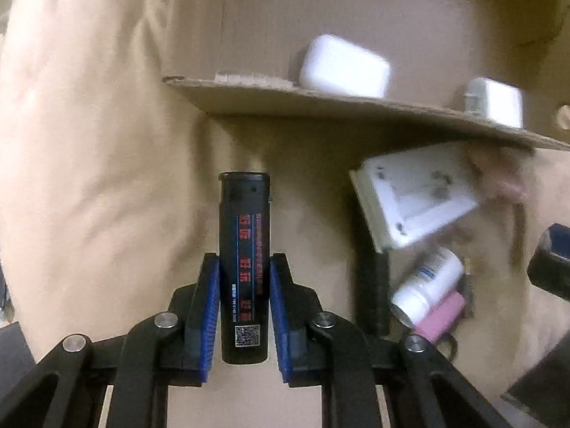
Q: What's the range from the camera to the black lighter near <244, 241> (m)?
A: The depth is 0.111 m.
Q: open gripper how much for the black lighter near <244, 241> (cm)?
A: Around 1.8 cm across.
